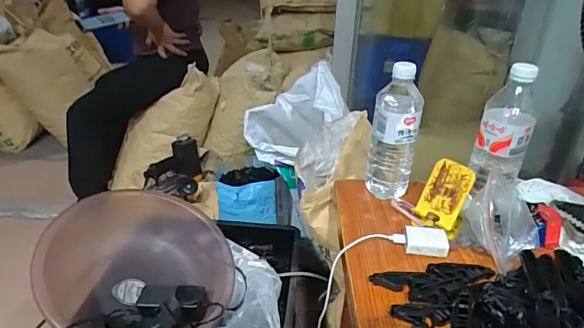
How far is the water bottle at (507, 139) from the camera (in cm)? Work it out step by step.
Edge pixels: (513, 63), (476, 193)
True size ≈ 19.3 cm
Size in pixels = √((513 − 476)² + (193 − 63)²) = 135 px
Focal length ≈ 410 px
Distance from the camera = focal length × true size ÷ size in pixels = 410 × 19.3 ÷ 135 = 58.6 cm
